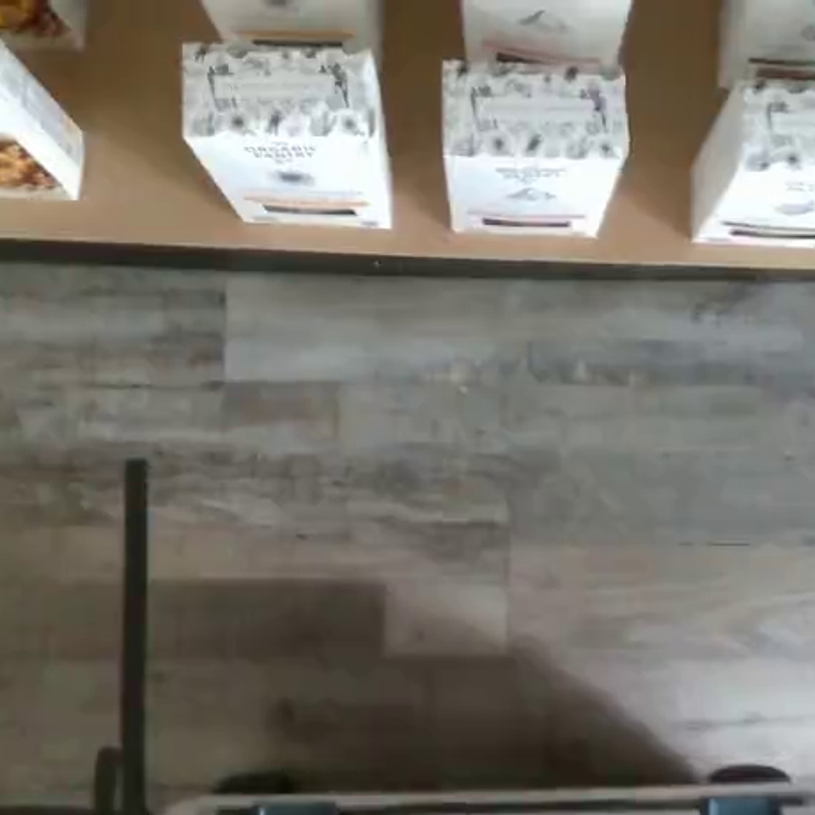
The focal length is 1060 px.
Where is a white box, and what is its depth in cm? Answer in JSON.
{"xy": [284, 123], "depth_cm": 69.8}
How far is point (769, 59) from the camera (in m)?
0.849
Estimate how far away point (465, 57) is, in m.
0.892
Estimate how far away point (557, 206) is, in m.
0.800
